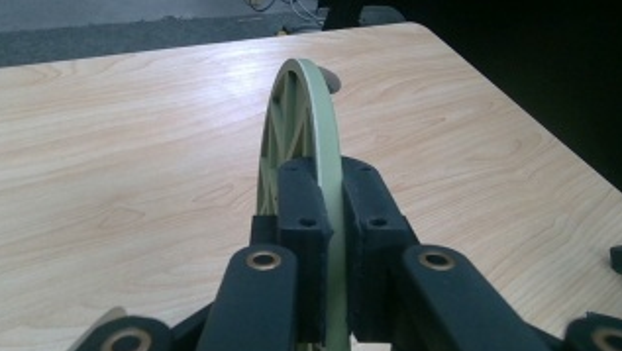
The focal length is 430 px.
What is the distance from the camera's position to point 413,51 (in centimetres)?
57.4

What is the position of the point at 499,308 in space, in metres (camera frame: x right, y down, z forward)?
(0.027, 0.019, 0.063)

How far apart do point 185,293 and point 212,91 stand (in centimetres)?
20.9

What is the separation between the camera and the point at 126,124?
1.144 ft

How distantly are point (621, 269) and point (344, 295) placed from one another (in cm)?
42.6

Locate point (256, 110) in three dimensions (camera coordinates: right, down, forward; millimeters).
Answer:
(-54, -63, 409)

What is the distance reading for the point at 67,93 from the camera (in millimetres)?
352

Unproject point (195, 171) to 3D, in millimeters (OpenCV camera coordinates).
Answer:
(-94, -3, 339)

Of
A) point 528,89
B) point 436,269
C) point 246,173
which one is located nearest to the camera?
point 436,269

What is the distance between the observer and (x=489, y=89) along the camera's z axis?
56.8cm

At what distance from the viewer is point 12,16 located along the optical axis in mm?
1244

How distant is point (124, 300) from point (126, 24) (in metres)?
1.36

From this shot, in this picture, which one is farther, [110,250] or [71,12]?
[71,12]

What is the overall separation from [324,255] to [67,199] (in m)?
0.27

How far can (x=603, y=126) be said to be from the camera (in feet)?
2.98

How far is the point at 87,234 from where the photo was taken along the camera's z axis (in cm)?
27.8

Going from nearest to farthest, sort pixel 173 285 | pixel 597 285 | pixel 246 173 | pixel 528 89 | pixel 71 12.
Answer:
1. pixel 173 285
2. pixel 246 173
3. pixel 597 285
4. pixel 528 89
5. pixel 71 12

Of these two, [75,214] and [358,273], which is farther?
[75,214]

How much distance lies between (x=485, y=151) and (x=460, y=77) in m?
0.14

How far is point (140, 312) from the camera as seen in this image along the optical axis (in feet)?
0.84

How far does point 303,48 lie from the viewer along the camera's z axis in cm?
50.6

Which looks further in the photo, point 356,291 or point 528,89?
point 528,89

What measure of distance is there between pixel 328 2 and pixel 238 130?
130.6cm
